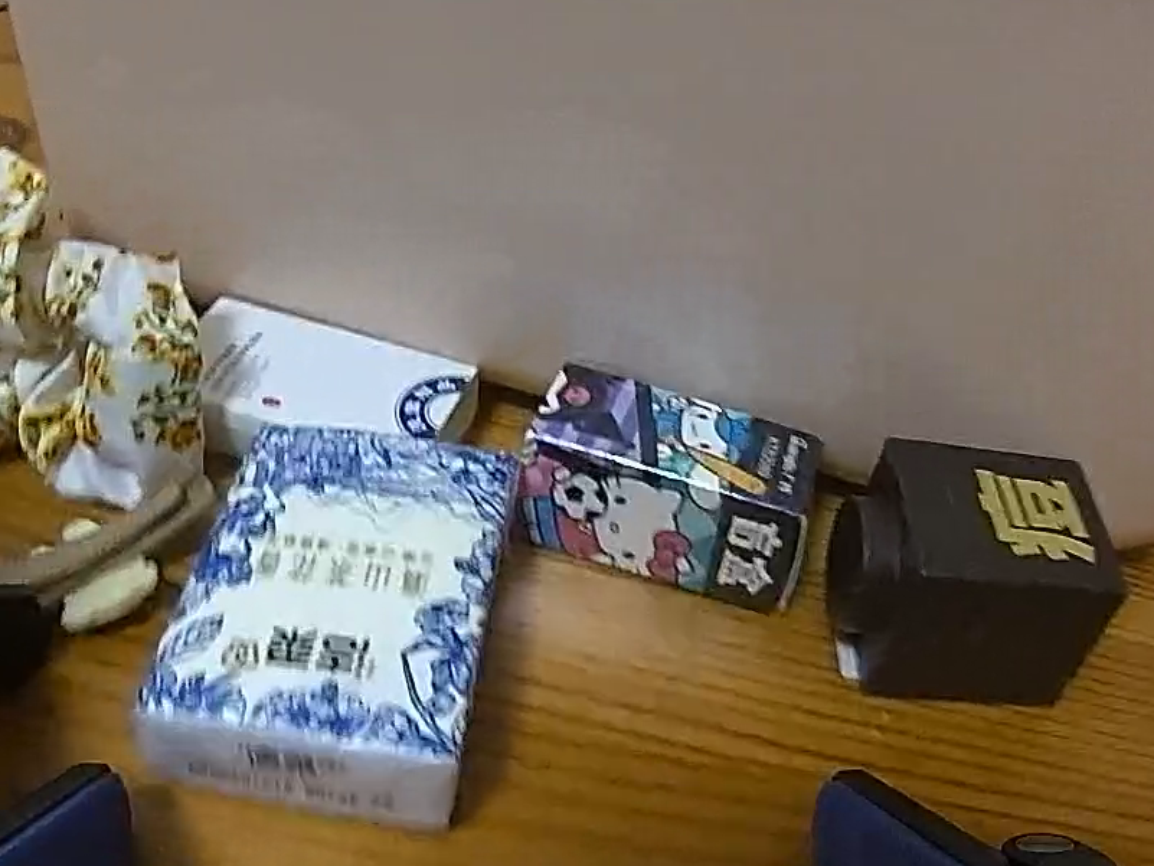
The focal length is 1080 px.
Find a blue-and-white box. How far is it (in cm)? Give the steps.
Location: (336, 613)
Edges: (184, 584), (485, 645)
Span in the image = sqrt((485 - 184)**2 + (645 - 584)**2) = 307 px
True span ~ 4.7 cm
Depth = focal length * true span / span in the image = 1080 * 4.7 / 307 = 16.5 cm
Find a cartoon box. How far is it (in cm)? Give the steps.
Location: (667, 476)
Edges: (527, 448), (806, 526)
Span in the image = sqrt((806 - 527)**2 + (526 - 448)**2) = 290 px
True span ~ 4.9 cm
Depth = focal length * true span / span in the image = 1080 * 4.9 / 290 = 18.2 cm
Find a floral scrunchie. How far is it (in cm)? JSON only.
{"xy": [32, 340], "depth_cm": 18.8}
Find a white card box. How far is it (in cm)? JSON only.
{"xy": [336, 375], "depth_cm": 20.6}
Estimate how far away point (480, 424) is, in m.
0.217
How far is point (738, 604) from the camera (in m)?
0.188
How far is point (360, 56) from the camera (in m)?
0.170
